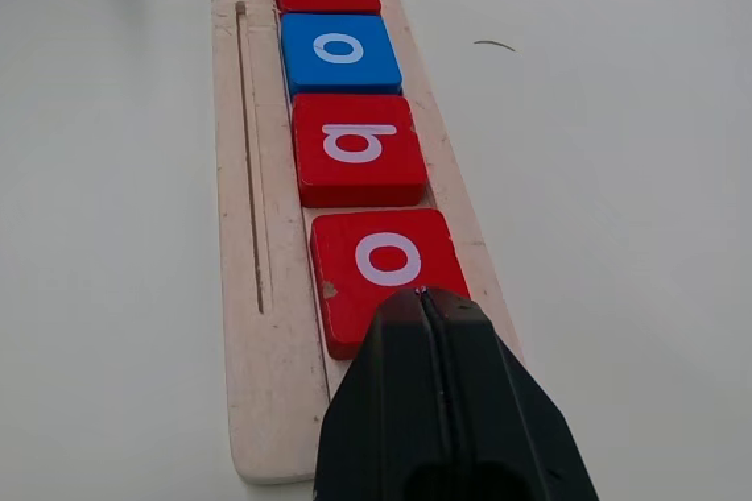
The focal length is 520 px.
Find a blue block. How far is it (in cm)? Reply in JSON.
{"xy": [333, 53], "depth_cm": 13.3}
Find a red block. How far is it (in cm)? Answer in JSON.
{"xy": [368, 256], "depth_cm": 10.6}
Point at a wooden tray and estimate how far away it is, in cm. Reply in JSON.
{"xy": [284, 379], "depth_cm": 9.6}
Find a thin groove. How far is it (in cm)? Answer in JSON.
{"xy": [239, 5], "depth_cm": 14.7}
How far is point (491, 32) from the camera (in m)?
0.17
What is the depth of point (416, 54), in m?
0.15
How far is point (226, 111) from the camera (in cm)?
12.9
